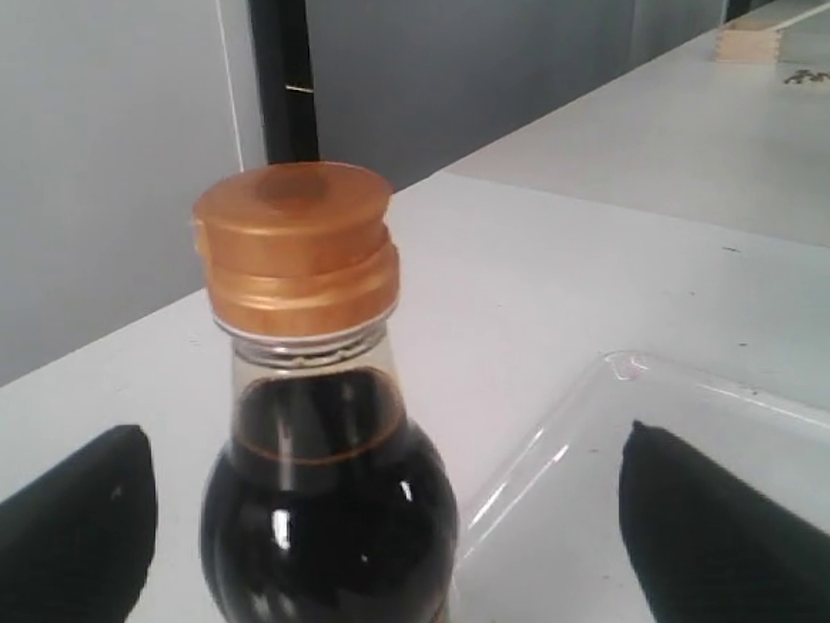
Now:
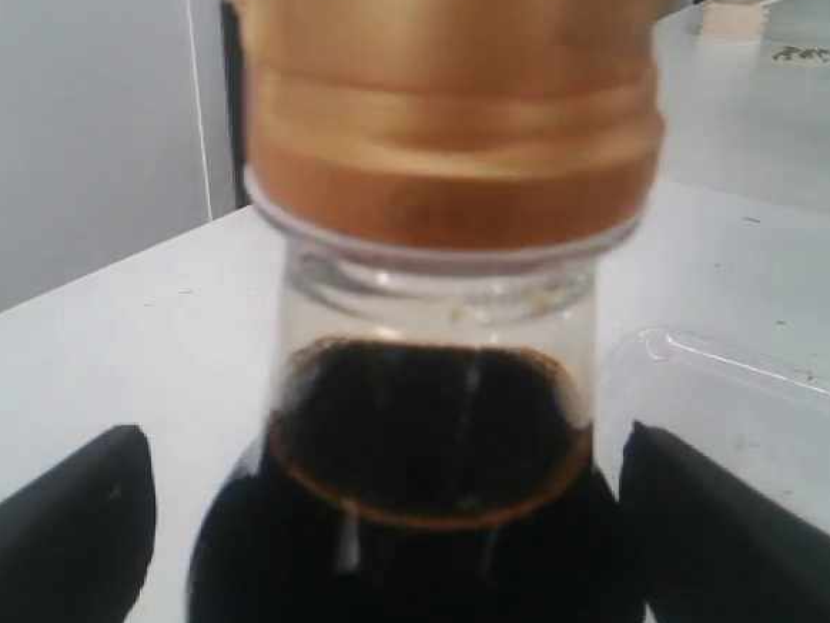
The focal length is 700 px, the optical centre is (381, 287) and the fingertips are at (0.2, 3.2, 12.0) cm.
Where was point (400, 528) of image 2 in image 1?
[310, 463]
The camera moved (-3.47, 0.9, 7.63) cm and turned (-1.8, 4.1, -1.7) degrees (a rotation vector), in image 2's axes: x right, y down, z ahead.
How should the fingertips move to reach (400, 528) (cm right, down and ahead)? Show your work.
Same point in image 1: (310, 463)
Lens distortion: small
Corrected for the turn = (310, 463) rotated by (1.8, -4.1, 1.7) degrees = (255, 439)
Shift in x = 255 - 400 = -145 px
Pixels from centre = 255 - 381 = -126 px
Depth = (focal length × move right - pixels from centre × move ahead) / shift = (700 × (-3.47) - (-126) × 7.63) / (-145) = (-2429 - (-961.38)) / (-145) = -1467.62 / (-145) = 10.1 cm
Right of the camera = (x - centre x) × depth / focal length = (400 - 381) × 10.1 / 700 = 0.3 cm
Down from the camera = (y - centre y) × depth / focal length = (528 - 287) × 10.1 / 700 = 3.5 cm
Offset = (right, down, depth) - fingertips = (0.3, 3.5, 10.1) - (0.2, 3.2, 12.0) = (0.1, 0.3, -1.9) cm
Would closing now pinch that exact spot? yes
